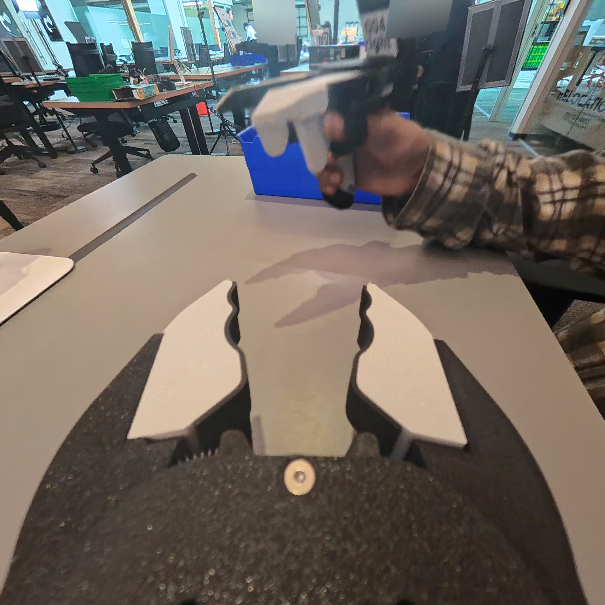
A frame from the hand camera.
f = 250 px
Along the viewing direction, how far away is the surface at (x=410, y=355) (cm)? Digits only.
8.3
Is the surface at (x=575, y=152) nearer the camera than the surface at (x=125, y=85) is? Reply YES or NO.
YES
How distant is the surface at (x=172, y=383) from the surface at (x=27, y=353) (cm)? Digits only.
29.5
So how far away from us is the surface at (x=279, y=443) in this picture (cm)? Digits only.
18.6
Next: the surface at (x=27, y=353) or the surface at (x=351, y=54), which is closer to the camera?
surface at (x=27, y=353)
